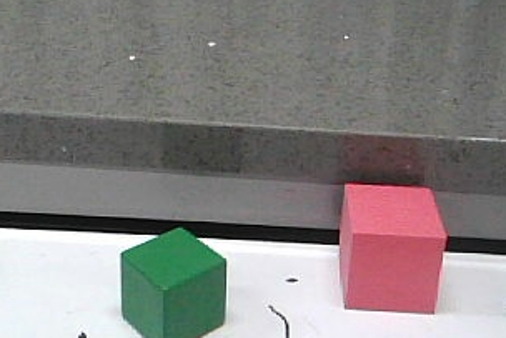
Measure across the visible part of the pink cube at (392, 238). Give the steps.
True size: about 8.1 cm
Edges: (390, 309), (395, 186)
Size in pixels = sqrt((395 - 390)^2 + (309 - 186)^2) = 123 px
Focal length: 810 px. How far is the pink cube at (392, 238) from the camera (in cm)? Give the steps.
Distance = focal length * true size / size in pixels = 810 * 8.1 / 123 = 53.3 cm
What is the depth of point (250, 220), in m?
0.602
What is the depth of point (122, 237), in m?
0.597
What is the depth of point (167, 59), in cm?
66.9
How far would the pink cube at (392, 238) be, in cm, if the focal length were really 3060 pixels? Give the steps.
Distance = focal length * true size / size in pixels = 3060 * 8.1 / 123 = 201.5 cm
